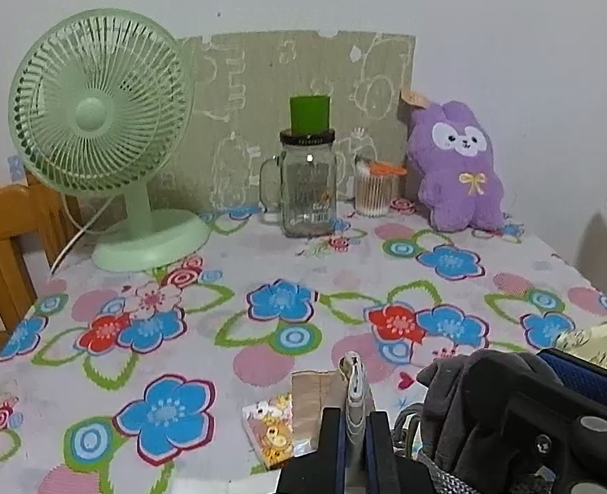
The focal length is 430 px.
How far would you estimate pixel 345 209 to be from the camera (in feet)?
2.212

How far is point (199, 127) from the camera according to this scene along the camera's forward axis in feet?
2.099

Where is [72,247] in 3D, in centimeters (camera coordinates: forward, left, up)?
(61.5, 36.7, 1.2)

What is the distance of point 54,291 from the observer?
0.488 m

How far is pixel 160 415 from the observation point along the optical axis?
30.2cm

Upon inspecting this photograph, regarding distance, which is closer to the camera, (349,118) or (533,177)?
(349,118)

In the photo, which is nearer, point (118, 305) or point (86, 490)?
point (86, 490)

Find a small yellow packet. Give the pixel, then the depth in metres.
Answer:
(272, 429), 0.261 metres

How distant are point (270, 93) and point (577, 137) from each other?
586 millimetres

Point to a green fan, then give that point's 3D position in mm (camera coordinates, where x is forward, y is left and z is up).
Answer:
(105, 135), at (408, 208, 121)

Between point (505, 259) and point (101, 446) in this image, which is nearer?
point (101, 446)

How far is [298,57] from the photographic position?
61.3 centimetres

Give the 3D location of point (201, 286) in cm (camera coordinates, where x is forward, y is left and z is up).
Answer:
(47.9, 11.6, -4.2)

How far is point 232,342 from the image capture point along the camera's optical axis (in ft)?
1.260

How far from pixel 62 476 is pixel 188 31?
585 mm

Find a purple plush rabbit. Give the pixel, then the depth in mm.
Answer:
[457, 170], 582 mm

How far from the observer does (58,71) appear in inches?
14.54

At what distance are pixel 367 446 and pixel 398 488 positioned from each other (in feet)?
0.077

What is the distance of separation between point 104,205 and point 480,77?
0.658 metres

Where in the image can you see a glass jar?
(307, 191)

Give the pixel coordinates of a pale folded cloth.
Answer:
[356, 387]

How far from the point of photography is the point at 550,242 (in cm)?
80.6
